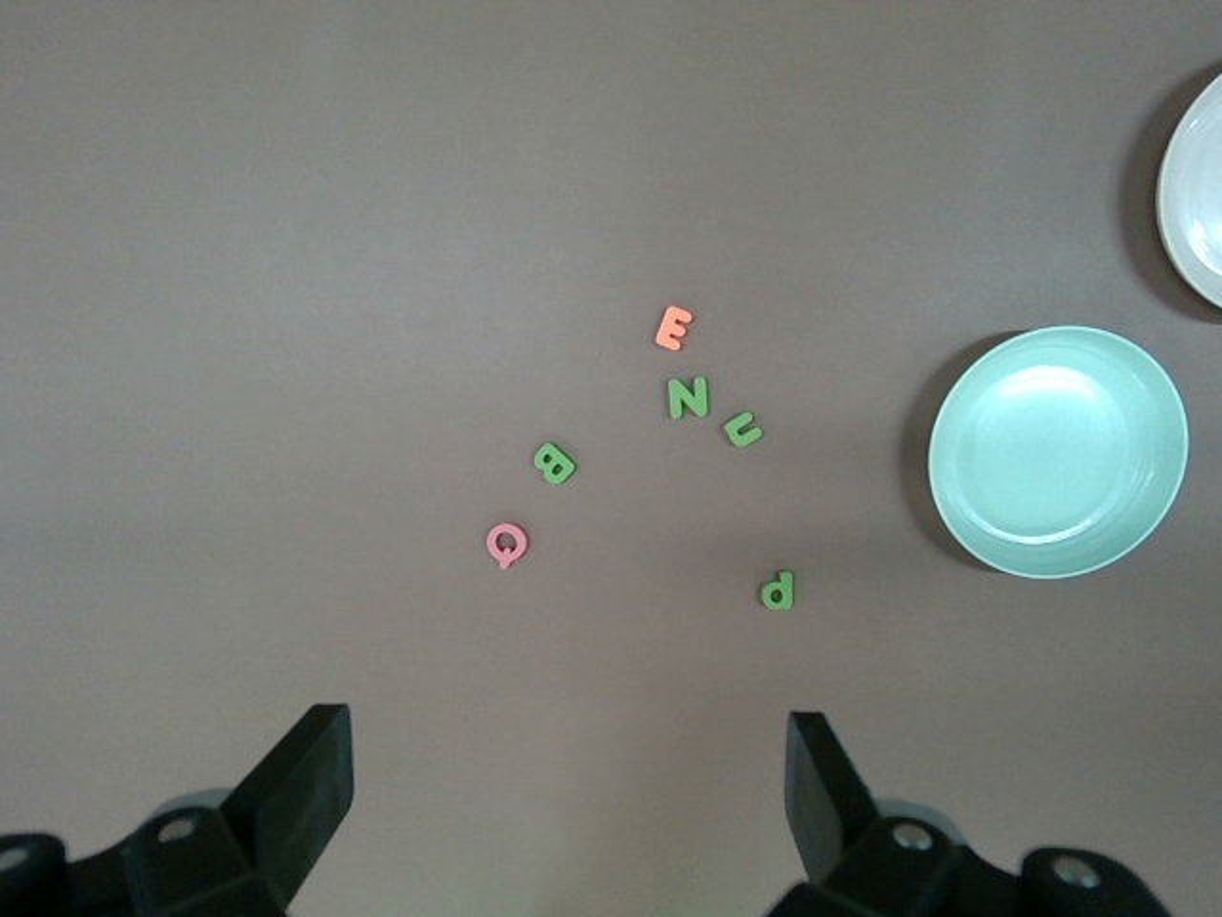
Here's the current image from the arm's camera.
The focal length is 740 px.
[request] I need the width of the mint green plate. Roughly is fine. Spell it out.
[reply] Twenty centimetres.
